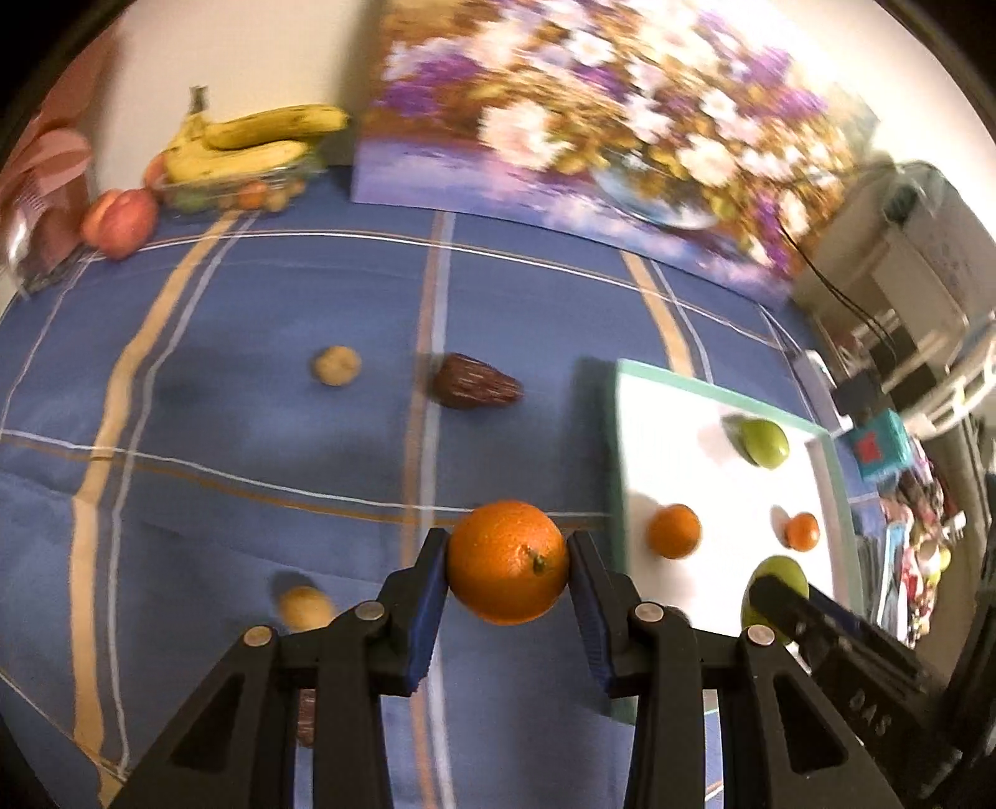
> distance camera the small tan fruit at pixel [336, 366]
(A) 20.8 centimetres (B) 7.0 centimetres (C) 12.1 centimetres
A
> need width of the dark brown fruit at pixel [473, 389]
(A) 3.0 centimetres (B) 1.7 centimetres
A
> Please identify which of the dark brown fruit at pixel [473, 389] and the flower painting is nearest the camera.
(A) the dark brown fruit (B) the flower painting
A
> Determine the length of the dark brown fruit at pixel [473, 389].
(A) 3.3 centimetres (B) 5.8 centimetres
B
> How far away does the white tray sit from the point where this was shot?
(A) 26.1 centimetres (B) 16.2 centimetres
A
